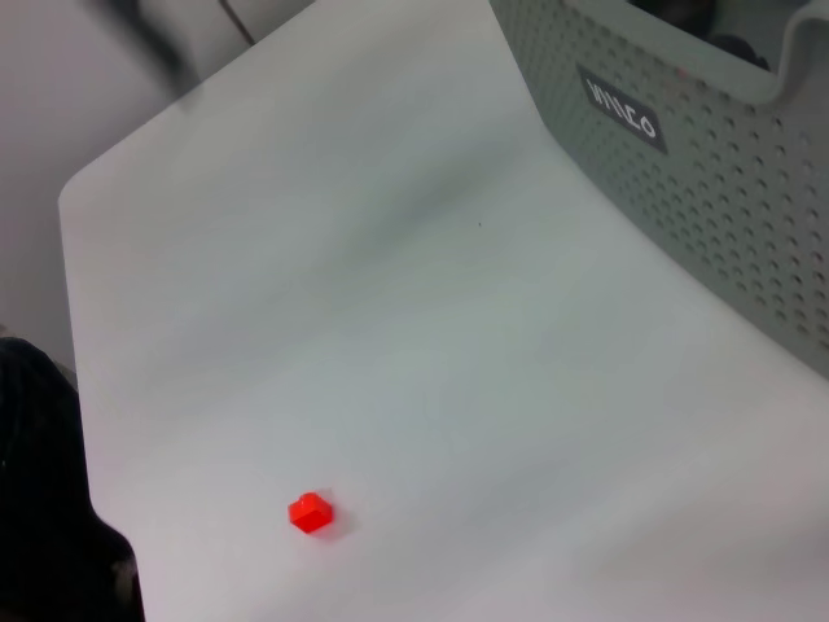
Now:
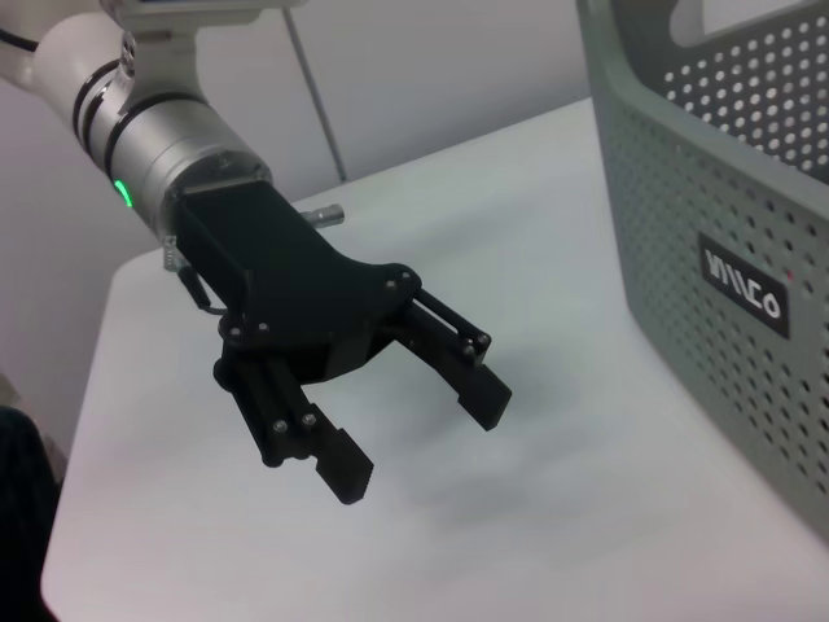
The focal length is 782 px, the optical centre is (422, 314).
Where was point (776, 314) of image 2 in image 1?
[653, 134]
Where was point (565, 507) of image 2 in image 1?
[517, 332]
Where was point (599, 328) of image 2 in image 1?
[521, 152]
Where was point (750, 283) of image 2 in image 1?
[627, 108]
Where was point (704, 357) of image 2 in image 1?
[610, 171]
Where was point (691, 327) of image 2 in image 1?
[593, 145]
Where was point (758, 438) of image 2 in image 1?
[665, 235]
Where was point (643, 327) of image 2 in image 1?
[559, 143]
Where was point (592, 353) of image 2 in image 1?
[519, 179]
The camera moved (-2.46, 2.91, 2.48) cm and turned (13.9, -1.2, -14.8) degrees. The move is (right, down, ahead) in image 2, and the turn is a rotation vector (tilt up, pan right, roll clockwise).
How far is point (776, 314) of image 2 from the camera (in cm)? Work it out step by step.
Same point in image 1: (653, 134)
Lens distortion: small
With the camera's turn undone = (653, 134) rotated by (-13.9, 1.2, 14.8) degrees = (681, 390)
Disparity in x = 681 - 776 = -95 px
Pixels from centre = 681 - 422 = 259 px
Depth = (focal length * move right - pixels from centre * move ahead) / disparity = (782 * (-2.46) - 259 * 2.48) / (-95) = (-1923.72 - 642.32) / (-95) = -2566.04 / (-95) = 27.0 cm
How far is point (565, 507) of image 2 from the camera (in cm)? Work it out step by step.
Same point in image 1: (517, 332)
Lens distortion: small
With the camera's turn undone = (517, 332) rotated by (-13.9, 1.2, 14.8) degrees = (504, 552)
Disparity in x = 504 - 565 = -61 px
Pixels from centre = 504 - 422 = 82 px
Depth = (focal length * move right - pixels from centre * move ahead) / disparity = (782 * (-2.46) - 82 * 2.48) / (-61) = (-1923.72 - 203.36) / (-61) = -2127.08 / (-61) = 34.9 cm
